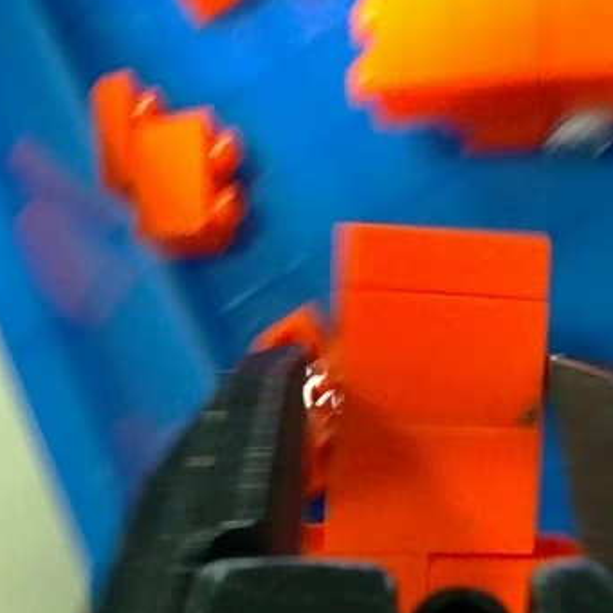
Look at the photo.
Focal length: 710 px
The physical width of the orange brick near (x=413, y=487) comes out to 0.8 in.
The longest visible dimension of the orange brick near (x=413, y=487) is 1.3 in.
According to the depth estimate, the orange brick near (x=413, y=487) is 4.3 in from the camera.
